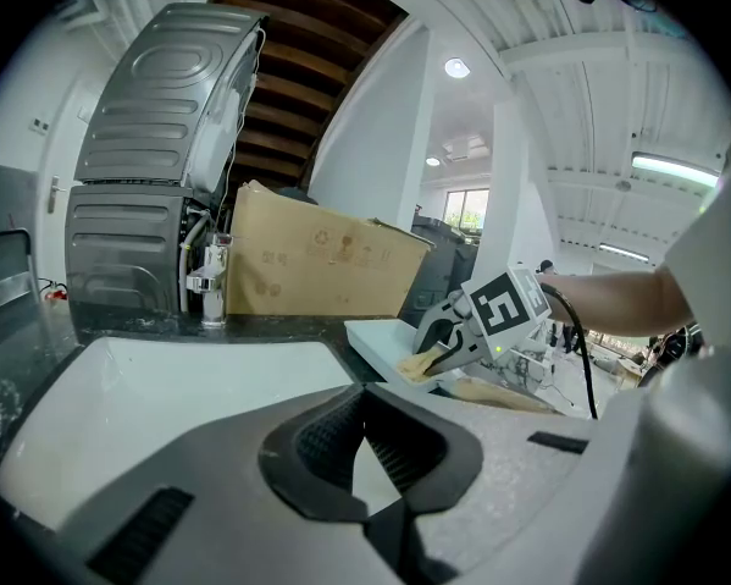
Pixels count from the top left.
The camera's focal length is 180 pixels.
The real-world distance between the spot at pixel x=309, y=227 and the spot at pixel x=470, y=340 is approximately thirty-seven centimetres.
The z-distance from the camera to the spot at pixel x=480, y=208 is three hundred fifty-two centimetres.
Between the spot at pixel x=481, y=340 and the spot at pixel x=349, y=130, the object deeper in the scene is the spot at pixel x=349, y=130.
